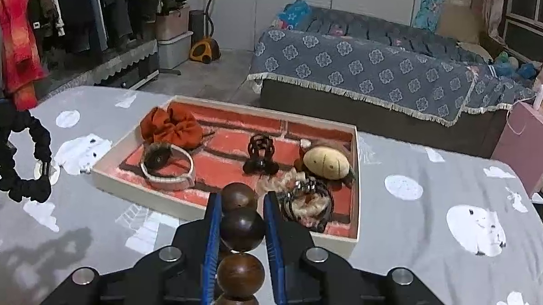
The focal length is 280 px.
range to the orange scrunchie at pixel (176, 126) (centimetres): 41
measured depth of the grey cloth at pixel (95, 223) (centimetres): 29
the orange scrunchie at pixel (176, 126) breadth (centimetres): 9
